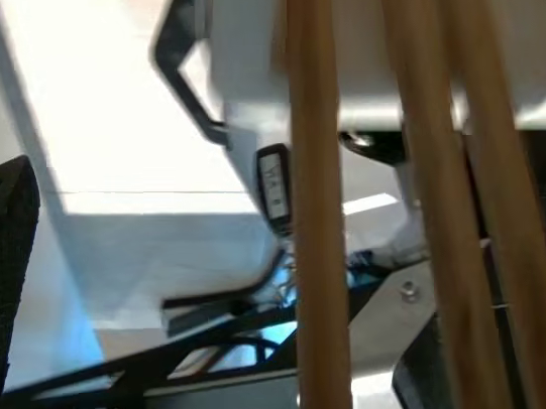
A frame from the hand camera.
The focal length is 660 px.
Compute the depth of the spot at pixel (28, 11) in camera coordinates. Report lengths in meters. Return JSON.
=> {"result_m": 0.769}
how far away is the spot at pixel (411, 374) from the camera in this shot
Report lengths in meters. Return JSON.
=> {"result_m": 0.340}
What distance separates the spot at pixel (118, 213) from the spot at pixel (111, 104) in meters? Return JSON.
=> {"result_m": 0.274}
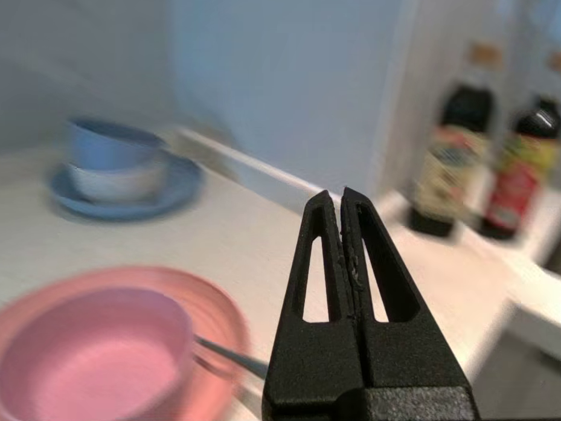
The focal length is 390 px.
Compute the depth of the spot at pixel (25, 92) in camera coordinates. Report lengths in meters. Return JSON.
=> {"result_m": 0.560}
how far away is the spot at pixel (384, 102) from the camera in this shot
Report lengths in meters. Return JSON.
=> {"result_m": 0.385}
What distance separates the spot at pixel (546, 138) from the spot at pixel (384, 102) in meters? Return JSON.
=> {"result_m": 0.194}
